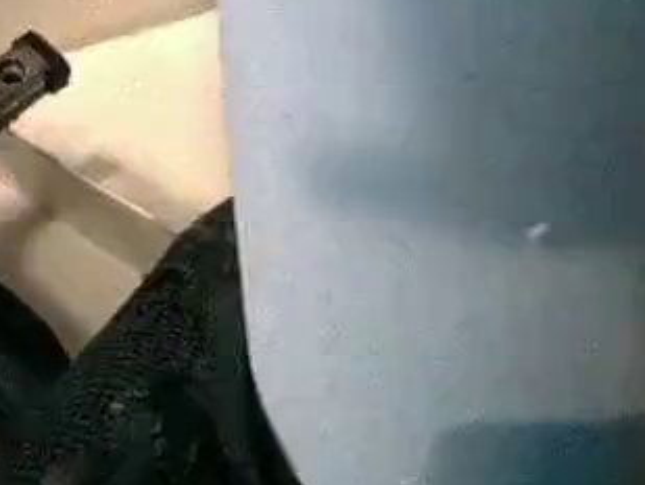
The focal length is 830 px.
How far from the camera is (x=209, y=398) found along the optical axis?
7.2 cm

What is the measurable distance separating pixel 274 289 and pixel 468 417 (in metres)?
0.018

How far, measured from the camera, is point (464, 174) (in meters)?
0.051

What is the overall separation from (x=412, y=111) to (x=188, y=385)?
3.4 centimetres

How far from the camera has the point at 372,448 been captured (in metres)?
0.066

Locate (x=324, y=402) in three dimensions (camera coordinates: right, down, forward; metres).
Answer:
(0.000, 0.013, 0.067)

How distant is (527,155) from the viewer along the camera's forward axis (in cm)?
4.9

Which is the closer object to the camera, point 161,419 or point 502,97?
point 502,97

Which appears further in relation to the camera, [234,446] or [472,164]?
[234,446]

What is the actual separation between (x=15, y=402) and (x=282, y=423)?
0.480 feet

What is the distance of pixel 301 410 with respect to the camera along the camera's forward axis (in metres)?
0.069

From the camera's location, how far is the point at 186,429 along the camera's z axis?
0.069m

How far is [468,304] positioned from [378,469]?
1.9 cm

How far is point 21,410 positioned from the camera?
200 mm

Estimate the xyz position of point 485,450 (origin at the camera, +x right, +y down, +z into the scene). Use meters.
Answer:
(0.012, 0.016, 0.063)

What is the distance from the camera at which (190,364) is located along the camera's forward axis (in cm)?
7.3

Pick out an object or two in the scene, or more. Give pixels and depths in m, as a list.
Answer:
- tube (531,72): 0.046 m
